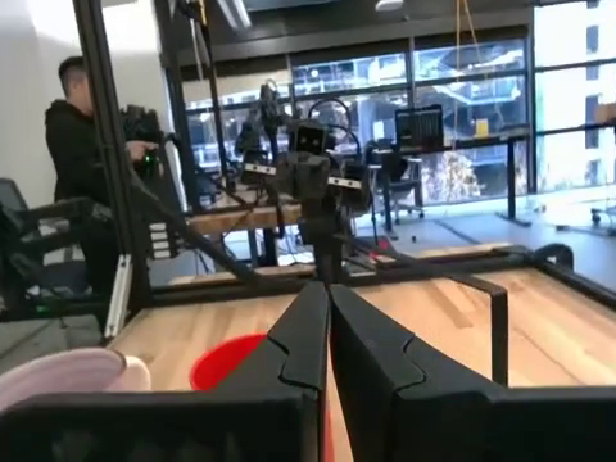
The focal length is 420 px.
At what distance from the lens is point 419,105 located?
460.3cm

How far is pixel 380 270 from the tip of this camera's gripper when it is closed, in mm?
695

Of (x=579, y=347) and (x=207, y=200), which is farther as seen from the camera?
(x=207, y=200)

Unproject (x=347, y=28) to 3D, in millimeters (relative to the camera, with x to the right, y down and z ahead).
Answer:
(423, -2196, 4531)

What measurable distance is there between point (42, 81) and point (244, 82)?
2.003m

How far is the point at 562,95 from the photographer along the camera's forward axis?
457.7cm

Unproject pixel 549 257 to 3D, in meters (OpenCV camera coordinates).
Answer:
(0.431, 0.047, 0.750)

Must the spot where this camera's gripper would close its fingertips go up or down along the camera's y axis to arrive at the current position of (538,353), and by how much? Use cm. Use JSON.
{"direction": "down", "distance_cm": 12.5}

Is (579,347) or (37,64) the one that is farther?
(37,64)

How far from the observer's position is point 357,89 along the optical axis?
15.352 ft

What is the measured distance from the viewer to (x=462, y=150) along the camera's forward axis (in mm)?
4648

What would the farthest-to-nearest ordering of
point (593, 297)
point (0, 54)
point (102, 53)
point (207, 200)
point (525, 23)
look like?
point (525, 23), point (0, 54), point (207, 200), point (102, 53), point (593, 297)

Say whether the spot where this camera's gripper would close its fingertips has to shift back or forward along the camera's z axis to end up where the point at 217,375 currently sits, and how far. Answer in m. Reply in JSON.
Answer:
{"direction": "forward", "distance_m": 0.170}

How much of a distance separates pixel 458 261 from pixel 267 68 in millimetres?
4336

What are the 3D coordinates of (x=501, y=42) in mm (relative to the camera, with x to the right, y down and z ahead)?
(2107, -2053, 4577)

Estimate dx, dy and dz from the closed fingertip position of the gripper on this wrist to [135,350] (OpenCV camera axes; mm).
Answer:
(-262, 158, 498)

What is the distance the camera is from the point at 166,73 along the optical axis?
3.968m

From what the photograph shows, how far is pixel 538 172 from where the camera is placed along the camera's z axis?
4.660 metres

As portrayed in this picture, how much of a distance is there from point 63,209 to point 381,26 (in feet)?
14.701

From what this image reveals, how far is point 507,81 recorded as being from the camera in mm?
4643

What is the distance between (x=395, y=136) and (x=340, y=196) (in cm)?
403.1

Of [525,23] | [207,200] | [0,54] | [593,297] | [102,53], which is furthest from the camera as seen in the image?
[525,23]

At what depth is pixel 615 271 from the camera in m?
2.864

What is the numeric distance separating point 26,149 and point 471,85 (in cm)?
447.2

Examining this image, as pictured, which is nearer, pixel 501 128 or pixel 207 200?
pixel 207 200

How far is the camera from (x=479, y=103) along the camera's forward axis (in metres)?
4.681

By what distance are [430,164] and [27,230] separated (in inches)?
175.50
